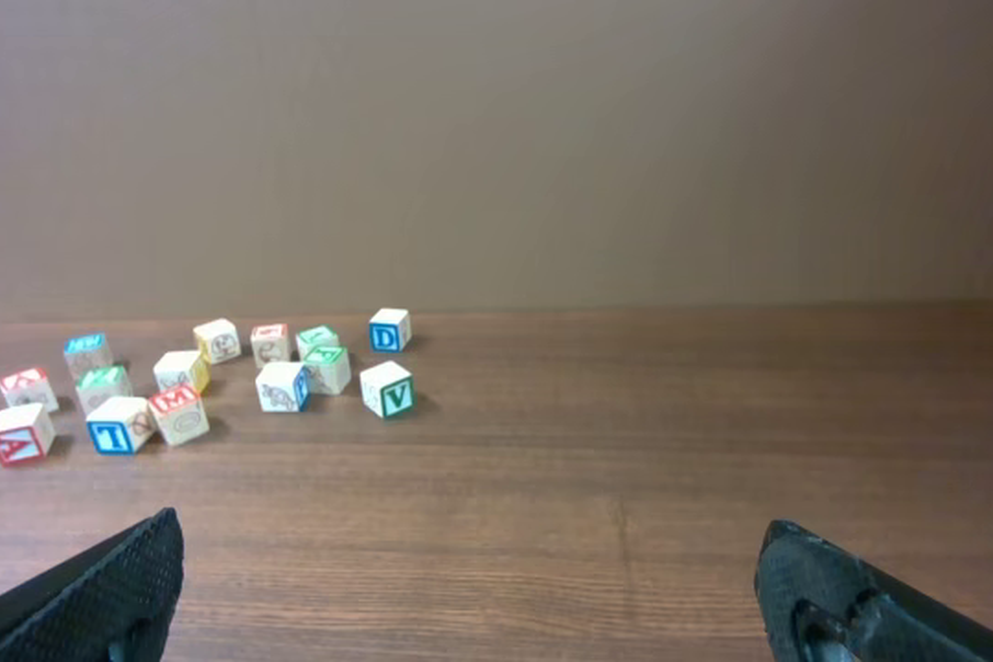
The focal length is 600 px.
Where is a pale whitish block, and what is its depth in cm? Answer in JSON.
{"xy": [21, 431], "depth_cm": 41.8}
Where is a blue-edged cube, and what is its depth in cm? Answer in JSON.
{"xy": [122, 425], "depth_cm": 42.4}
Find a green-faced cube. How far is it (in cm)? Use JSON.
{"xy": [388, 385], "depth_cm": 45.2}
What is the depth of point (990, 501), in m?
0.348
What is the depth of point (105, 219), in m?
0.610
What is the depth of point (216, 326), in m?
0.556
